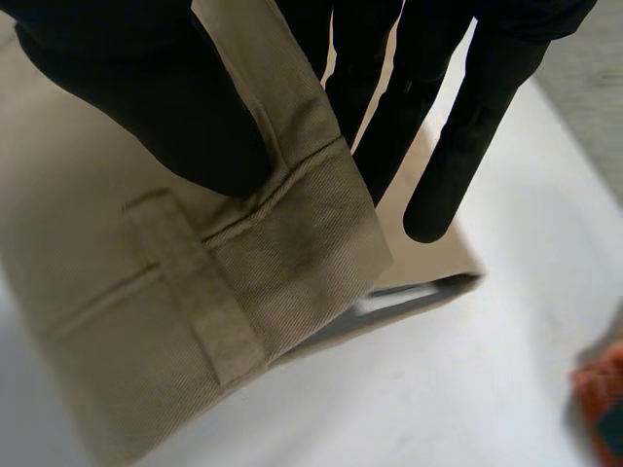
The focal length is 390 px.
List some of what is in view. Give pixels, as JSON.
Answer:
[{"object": "shorts", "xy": [146, 322]}]

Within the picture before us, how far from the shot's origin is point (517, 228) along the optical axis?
1.217 feet

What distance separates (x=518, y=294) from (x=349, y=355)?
193mm

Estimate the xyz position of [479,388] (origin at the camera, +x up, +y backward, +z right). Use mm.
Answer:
(-106, -254, 114)

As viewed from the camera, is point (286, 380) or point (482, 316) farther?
point (482, 316)

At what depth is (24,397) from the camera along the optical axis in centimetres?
13.4

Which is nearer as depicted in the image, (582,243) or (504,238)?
(504,238)

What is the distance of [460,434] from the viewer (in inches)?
9.02

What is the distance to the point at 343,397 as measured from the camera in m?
0.199

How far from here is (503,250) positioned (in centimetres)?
34.1

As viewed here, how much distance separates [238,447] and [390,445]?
8.5cm

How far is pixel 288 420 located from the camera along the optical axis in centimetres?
17.9

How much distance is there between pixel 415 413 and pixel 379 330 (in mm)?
50

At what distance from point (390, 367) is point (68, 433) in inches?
6.28

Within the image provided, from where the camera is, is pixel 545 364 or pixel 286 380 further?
pixel 545 364

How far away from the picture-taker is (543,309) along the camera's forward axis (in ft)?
1.100

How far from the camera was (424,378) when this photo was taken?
0.233 m

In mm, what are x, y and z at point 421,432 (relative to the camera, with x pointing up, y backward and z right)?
(-114, -215, 64)
